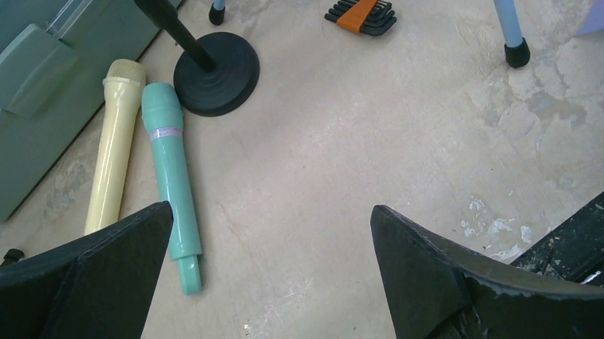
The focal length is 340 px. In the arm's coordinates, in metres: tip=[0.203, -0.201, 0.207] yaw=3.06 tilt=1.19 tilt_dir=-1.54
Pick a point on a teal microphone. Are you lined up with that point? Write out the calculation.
Teal microphone: pixel (161, 105)
Where the gripper would land, going straight down: (332, 242)
Offset right in the picture: about -0.181 m
Offset up in the picture: about 0.149 m
Picture right, in the arm's axes = (cos(yaw), sin(yaw)) = (cos(3.06), sin(3.06)) = (-0.997, 0.082)
Picture up, in the arm's axes = (-sin(yaw), cos(yaw)) = (-0.082, -0.997)
Move = offset right * picture right + offset up * picture up = -0.181 * (-0.997, 0.082) + 0.149 * (-0.082, -0.997) = (0.168, -0.163) m
Target = tip + move = (0.203, -0.201) + (0.168, -0.163) = (0.371, -0.364) m
Distance to move = sqrt(0.168^2 + (-0.163)^2) = 0.234 m
Lined up (within 0.02 m)? 0.234 >= 0.02, so no
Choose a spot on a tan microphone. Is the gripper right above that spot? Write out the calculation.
Tan microphone: pixel (124, 82)
Where the gripper would land, going straight down: (332, 242)
Offset right in the picture: about -0.232 m
Offset up in the picture: about 0.183 m
Picture right, in the arm's axes = (cos(yaw), sin(yaw)) = (cos(3.06), sin(3.06)) = (-0.997, 0.082)
Picture up, in the arm's axes = (-sin(yaw), cos(yaw)) = (-0.082, -0.997)
Move = offset right * picture right + offset up * picture up = -0.232 * (-0.997, 0.082) + 0.183 * (-0.082, -0.997) = (0.216, -0.201) m
Target = tip + move = (0.203, -0.201) + (0.216, -0.201) = (0.419, -0.402) m
Distance to move = sqrt(0.216^2 + (-0.201)^2) = 0.295 m
Lined up (within 0.02 m)? 0.295 >= 0.02, so no
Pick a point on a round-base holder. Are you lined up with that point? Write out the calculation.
Round-base holder: pixel (213, 91)
Where the gripper would land, going straight down: (332, 242)
Offset right in the picture: about -0.128 m
Offset up in the picture: about 0.172 m
Picture right, in the arm's axes = (cos(yaw), sin(yaw)) = (cos(3.06), sin(3.06)) = (-0.997, 0.082)
Picture up, in the arm's axes = (-sin(yaw), cos(yaw)) = (-0.082, -0.997)
Move = offset right * picture right + offset up * picture up = -0.128 * (-0.997, 0.082) + 0.172 * (-0.082, -0.997) = (0.114, -0.182) m
Target = tip + move = (0.203, -0.201) + (0.114, -0.182) = (0.317, -0.383) m
Distance to move = sqrt(0.114^2 + (-0.182)^2) = 0.215 m
Lined up (within 0.02 m)? 0.215 >= 0.02, so no
